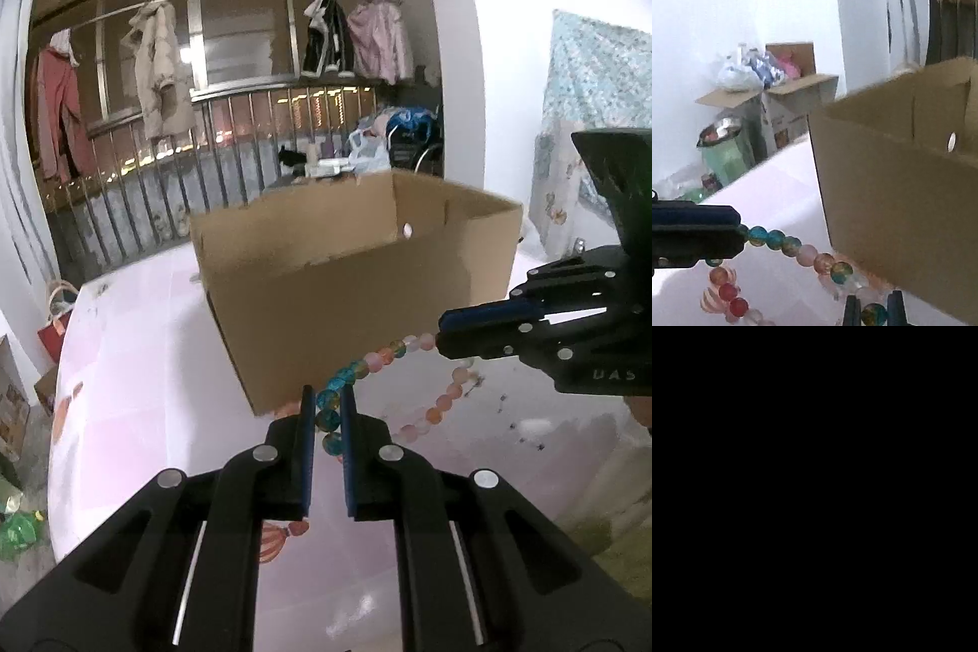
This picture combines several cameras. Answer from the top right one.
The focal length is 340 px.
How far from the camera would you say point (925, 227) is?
Roughly 166 mm.
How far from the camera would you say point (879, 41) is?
Roughly 1386 mm.
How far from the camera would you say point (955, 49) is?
Roughly 2305 mm.
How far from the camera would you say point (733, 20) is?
Roughly 1520 mm.
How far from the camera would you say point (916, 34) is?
Roughly 1374 mm.
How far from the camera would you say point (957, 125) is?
Roughly 342 mm.
